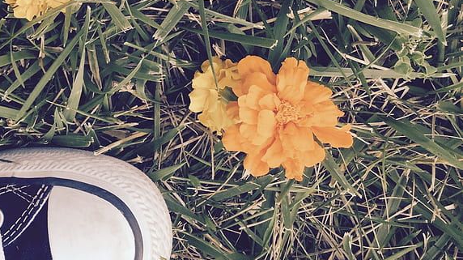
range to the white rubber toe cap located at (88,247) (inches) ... 20.9
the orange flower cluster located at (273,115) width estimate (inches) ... 2.7
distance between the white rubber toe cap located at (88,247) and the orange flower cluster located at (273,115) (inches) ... 4.6
